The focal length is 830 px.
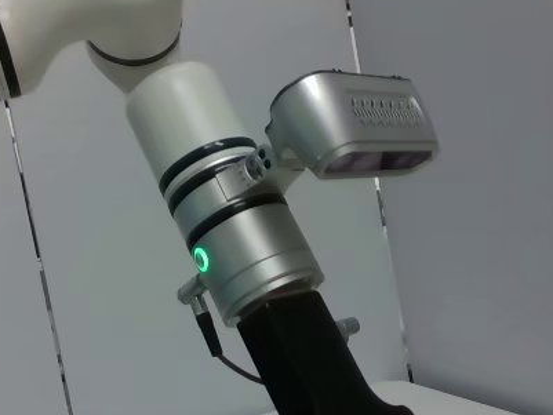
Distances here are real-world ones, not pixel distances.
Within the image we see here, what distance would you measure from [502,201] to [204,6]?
0.384 meters

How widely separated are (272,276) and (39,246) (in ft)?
1.687

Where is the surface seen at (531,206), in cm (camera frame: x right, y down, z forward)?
(22.6, -0.1, 76.2)

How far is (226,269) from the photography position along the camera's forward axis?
42.1 centimetres

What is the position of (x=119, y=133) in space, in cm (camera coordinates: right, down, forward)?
(-16.8, -8.0, 89.3)

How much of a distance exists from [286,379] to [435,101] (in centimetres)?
52.8

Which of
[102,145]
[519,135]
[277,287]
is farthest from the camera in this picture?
[102,145]

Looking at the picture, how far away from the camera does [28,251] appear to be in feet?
2.813

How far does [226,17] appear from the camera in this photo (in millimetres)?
937

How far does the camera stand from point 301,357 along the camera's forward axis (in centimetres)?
39.9

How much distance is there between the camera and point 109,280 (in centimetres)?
88.8

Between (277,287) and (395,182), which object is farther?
(395,182)

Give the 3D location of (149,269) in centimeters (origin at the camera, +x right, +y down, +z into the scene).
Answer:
(-13.9, 6.8, 90.4)

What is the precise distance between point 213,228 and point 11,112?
0.497 m

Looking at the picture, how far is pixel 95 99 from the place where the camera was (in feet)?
2.902

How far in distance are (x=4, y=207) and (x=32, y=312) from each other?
0.370ft

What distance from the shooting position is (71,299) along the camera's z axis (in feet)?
2.867

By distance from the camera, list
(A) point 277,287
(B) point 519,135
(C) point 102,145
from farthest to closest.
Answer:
1. (C) point 102,145
2. (B) point 519,135
3. (A) point 277,287

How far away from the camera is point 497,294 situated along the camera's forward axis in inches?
32.64

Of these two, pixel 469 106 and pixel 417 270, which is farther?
pixel 417 270

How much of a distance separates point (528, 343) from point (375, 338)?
9.26 inches

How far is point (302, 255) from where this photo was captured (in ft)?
1.401
